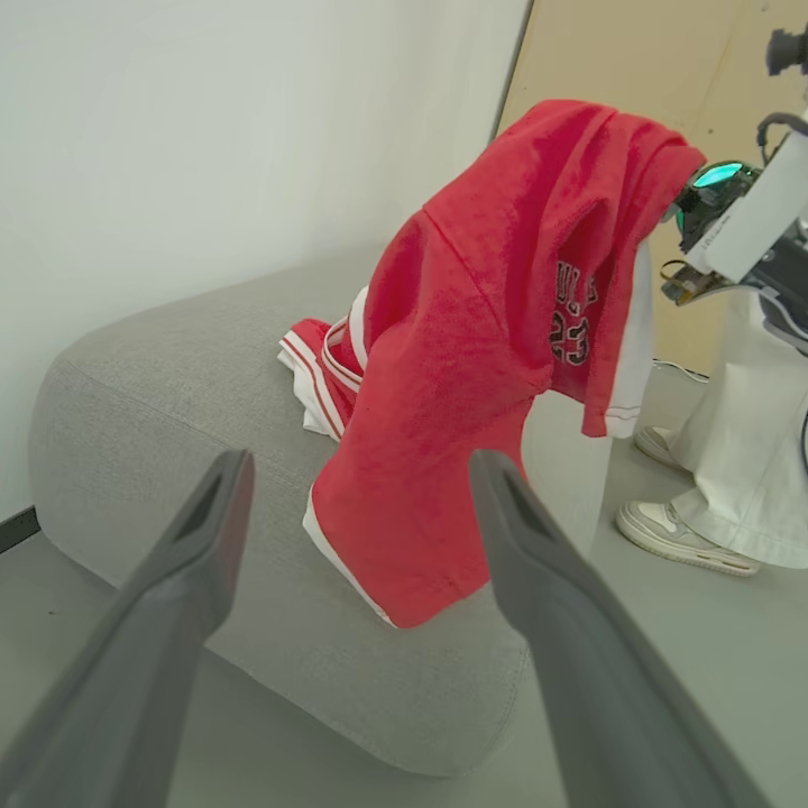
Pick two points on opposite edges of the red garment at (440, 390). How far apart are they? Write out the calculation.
Actual size ≈ 29.5 cm
Edge pixels: (317, 543), (657, 124)
Size in pixels = √((657 − 317)² + (543 − 124)²) = 540 px
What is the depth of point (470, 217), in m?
0.259
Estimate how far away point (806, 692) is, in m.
0.748
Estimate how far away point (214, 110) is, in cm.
70.2
